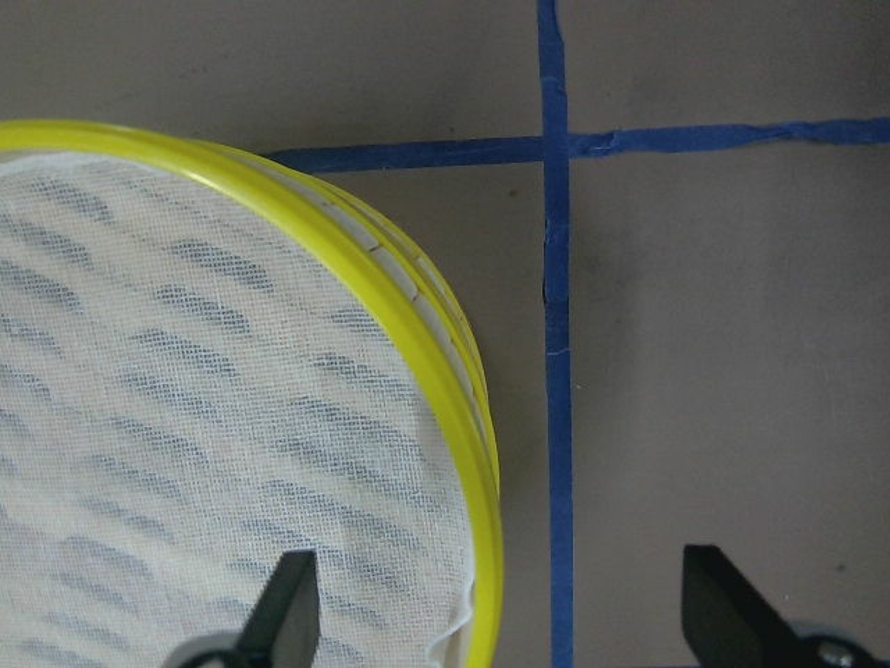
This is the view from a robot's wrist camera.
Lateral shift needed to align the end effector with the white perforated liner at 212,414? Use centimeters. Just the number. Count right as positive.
-8.2
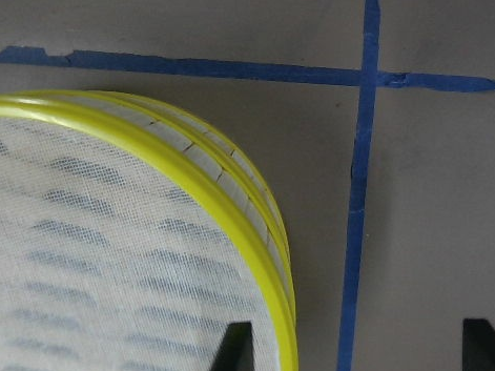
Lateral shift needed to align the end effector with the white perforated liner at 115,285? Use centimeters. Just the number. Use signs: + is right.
-10.4
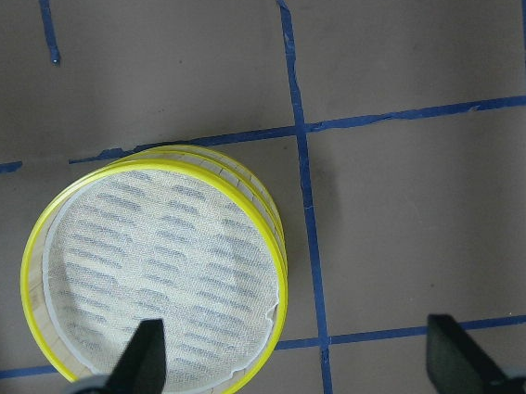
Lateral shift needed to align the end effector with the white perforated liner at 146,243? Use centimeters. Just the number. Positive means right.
-11.4
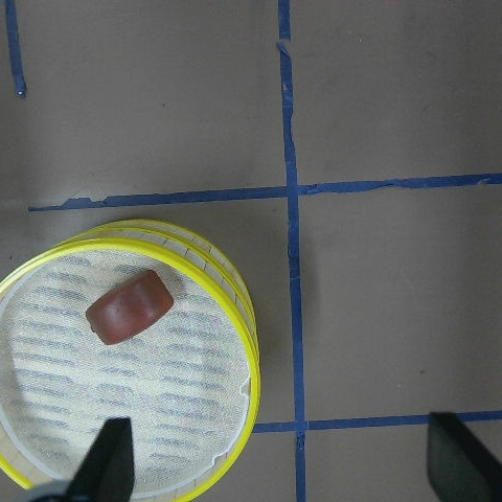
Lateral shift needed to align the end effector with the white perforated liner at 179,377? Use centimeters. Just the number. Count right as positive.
-6.3
